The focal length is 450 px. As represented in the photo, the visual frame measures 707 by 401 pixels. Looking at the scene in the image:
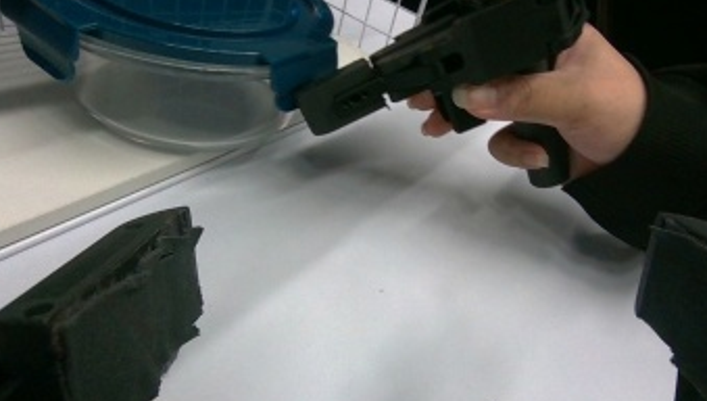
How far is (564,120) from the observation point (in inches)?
8.56

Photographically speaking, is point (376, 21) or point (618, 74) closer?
point (618, 74)

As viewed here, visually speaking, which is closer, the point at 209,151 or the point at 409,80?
the point at 409,80

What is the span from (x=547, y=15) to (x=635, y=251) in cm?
20.7

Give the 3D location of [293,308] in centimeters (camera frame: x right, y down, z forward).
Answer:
(-2.8, 4.9, 20.9)

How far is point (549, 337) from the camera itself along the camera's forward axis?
0.762ft

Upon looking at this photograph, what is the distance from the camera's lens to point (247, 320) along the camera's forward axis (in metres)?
0.198

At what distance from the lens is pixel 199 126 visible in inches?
9.43

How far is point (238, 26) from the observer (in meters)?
0.235

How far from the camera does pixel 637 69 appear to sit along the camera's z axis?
0.746 feet

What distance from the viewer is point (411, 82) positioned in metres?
0.209

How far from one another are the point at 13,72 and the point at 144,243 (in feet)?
0.859

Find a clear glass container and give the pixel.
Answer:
(172, 107)

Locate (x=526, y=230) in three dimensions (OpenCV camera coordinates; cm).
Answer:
(11.6, 2.0, 29.8)

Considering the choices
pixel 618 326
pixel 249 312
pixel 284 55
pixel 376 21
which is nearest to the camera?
pixel 249 312

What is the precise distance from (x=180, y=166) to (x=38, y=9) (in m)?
0.090

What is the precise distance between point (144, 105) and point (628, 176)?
0.251 m

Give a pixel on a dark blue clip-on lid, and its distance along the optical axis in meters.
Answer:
[172,3], 0.242 meters

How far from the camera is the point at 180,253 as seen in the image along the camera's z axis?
7.7cm
